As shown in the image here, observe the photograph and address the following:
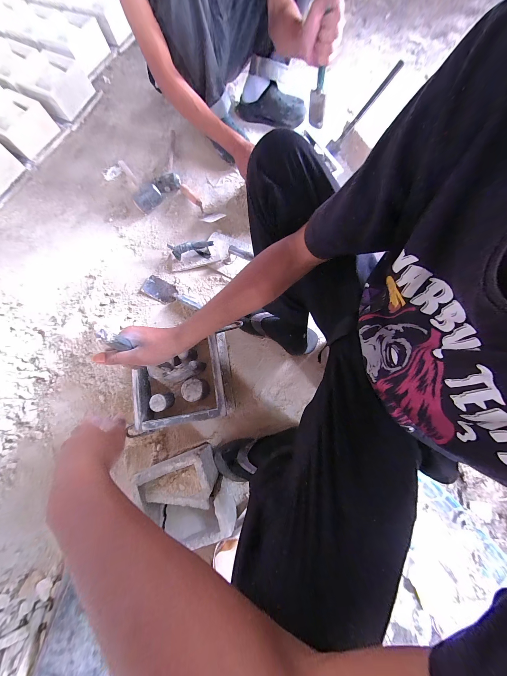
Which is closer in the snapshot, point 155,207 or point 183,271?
point 183,271

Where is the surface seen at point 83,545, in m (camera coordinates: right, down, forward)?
(-0.143, 0.175, 0.183)

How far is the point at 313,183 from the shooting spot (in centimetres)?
38.4

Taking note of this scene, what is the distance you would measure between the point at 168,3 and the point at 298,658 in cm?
105.2

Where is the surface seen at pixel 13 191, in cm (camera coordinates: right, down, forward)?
(-95.4, -58.3, 86.4)

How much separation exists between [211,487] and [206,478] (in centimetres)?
2.7

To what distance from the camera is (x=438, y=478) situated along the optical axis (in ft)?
1.127

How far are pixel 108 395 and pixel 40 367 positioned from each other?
253 mm

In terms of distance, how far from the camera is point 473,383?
0.175 metres

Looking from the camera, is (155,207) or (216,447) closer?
(216,447)

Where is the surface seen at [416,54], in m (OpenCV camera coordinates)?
(0.761, -1.325, 1.014)

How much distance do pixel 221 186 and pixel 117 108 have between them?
68.4 cm

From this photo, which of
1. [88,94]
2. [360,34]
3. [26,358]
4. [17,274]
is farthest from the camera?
[360,34]

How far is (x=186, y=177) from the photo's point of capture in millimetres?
851

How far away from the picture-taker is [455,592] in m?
0.538

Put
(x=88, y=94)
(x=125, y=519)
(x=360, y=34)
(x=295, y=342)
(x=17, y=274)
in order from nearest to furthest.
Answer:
(x=125, y=519) → (x=295, y=342) → (x=17, y=274) → (x=88, y=94) → (x=360, y=34)

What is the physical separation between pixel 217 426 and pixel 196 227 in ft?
2.306

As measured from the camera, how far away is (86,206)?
2.857 feet

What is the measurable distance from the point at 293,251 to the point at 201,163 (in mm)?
806

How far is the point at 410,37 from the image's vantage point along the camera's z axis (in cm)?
106.2

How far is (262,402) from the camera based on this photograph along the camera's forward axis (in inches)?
26.13

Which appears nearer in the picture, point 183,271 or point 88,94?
point 183,271

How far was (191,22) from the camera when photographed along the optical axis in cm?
58.1
